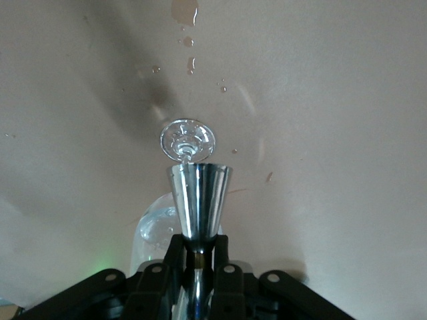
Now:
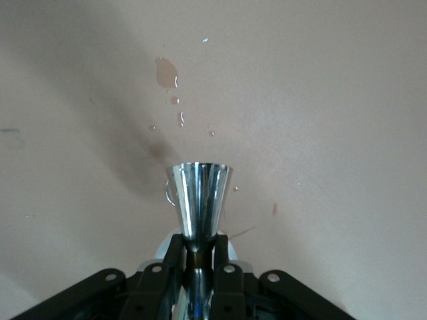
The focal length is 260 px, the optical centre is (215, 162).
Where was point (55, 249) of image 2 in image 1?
[38, 172]
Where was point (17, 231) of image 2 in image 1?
out of view
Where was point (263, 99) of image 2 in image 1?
[291, 63]
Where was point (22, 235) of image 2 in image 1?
[2, 153]
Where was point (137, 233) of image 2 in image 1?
[124, 173]
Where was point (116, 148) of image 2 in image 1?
[111, 83]
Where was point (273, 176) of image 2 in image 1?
[278, 146]
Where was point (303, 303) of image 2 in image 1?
on the gripper
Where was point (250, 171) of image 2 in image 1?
[255, 137]
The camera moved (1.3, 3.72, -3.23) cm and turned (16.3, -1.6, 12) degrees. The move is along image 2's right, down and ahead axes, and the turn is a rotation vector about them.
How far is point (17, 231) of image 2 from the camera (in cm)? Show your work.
In image 1: out of view, so can't triangulate
Estimated depth: about 35.4 cm
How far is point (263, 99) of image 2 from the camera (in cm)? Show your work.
In image 1: (291, 63)
Lens distortion: small
Without the rotation = (291, 63) rotated by (-16.3, 1.6, -12) degrees = (280, 127)
Parallax in y = 127 - 99 = 28 px
Pixels from centre = 127 - 162 = -35 px
Depth = (focal length * move down - pixels from centre * move ahead) / parallax = (260 * 3.72 - (-35) * (-3.23)) / 28 = (967.2 - 113.05) / 28 = 854.15 / 28 = 30.5 cm
